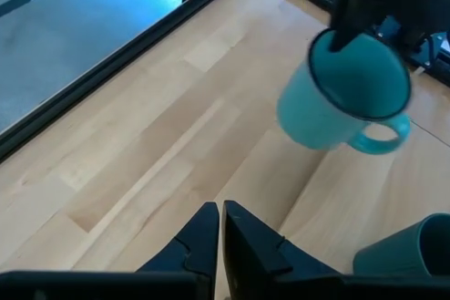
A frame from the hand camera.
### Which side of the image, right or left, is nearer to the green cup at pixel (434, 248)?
right

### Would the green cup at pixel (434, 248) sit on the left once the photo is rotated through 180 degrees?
yes

